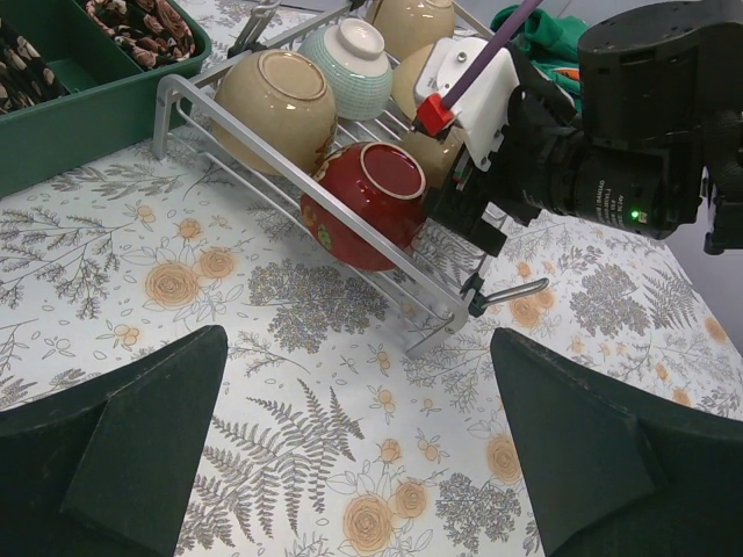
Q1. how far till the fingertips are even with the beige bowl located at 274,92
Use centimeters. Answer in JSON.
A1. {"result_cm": 26.5}

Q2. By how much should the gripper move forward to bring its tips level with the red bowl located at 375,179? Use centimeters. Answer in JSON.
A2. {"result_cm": 20.5}

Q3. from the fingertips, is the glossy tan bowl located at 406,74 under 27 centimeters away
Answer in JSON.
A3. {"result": false}

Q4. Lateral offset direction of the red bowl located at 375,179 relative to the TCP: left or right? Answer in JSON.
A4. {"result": "right"}

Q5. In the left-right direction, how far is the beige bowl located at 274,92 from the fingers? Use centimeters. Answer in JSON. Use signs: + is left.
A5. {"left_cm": 7.0}

